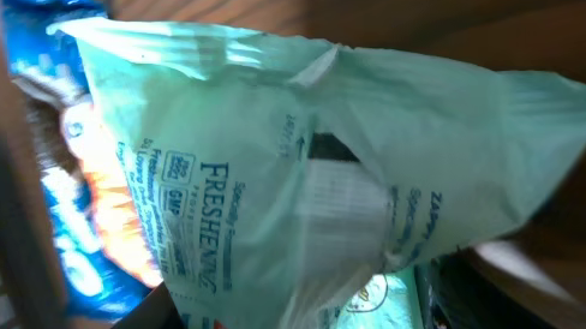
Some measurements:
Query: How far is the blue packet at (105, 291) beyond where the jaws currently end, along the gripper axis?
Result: 0.075 meters
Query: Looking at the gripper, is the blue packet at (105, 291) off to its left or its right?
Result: Left
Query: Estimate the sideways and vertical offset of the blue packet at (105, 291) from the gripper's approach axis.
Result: Left by 0.107 meters, then down by 0.090 meters
